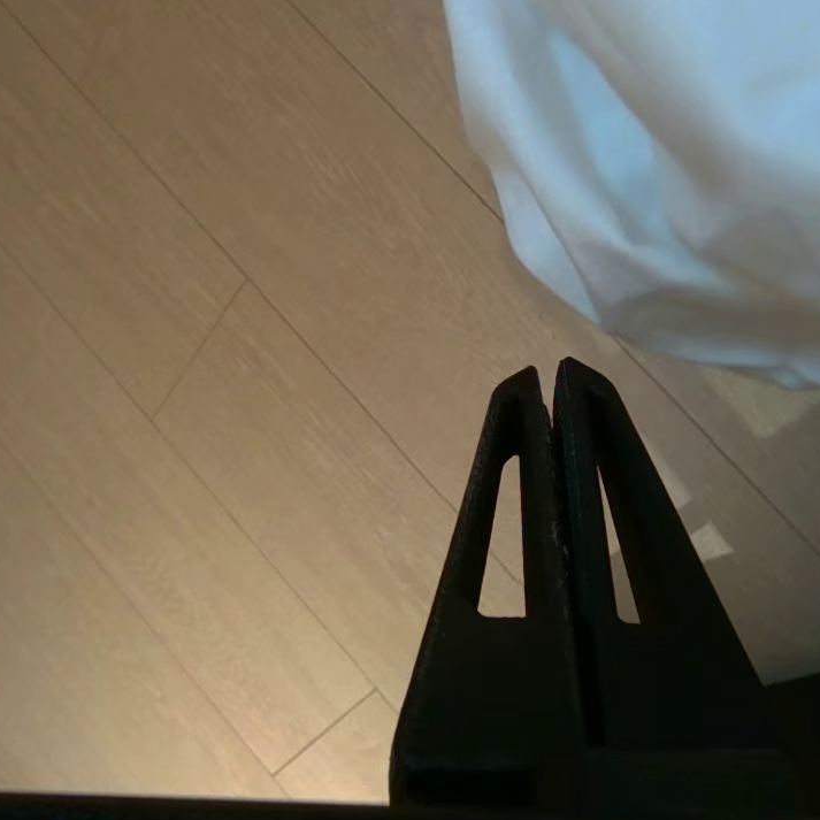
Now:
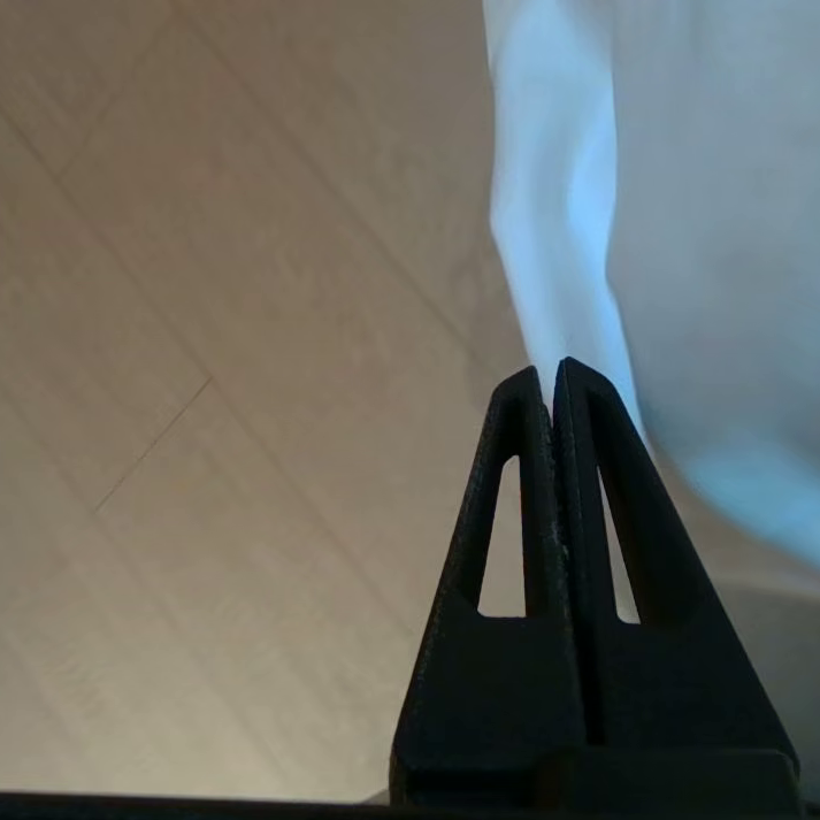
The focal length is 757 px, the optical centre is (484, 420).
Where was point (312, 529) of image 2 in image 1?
[358, 421]
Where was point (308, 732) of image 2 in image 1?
[372, 617]
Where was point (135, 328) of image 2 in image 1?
[169, 232]
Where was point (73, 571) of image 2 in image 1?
[139, 477]
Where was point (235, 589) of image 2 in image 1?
[291, 485]
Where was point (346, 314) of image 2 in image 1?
[374, 196]
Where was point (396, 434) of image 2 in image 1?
[433, 317]
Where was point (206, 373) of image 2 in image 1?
[242, 271]
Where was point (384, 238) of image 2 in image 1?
[405, 110]
